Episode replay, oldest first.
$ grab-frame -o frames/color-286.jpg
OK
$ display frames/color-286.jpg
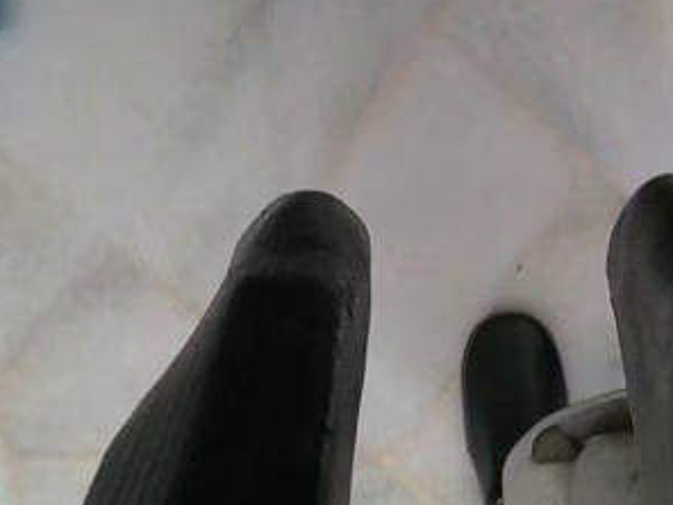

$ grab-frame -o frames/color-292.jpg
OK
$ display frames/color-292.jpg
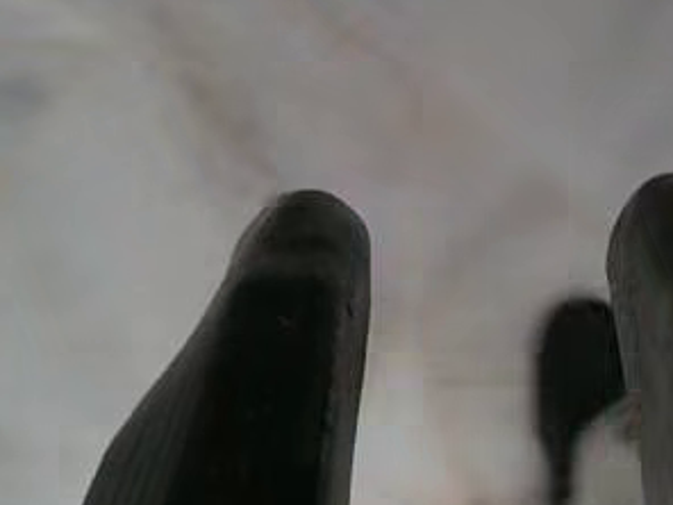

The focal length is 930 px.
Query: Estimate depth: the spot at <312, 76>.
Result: ~24.9 in
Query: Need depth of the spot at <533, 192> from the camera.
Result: ~24.4 in
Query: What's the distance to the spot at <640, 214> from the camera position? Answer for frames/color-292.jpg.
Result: ~3.9 in
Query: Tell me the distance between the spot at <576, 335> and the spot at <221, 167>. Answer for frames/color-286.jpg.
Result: ~10.4 in
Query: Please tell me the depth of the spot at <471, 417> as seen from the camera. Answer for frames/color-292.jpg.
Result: ~24.8 in
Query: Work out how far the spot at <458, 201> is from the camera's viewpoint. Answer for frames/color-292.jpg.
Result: ~24.6 in
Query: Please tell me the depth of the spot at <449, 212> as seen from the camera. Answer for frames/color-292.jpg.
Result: ~24.7 in
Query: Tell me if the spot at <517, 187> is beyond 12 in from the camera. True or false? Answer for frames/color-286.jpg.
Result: True
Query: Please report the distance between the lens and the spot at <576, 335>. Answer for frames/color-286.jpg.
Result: ~24.2 in
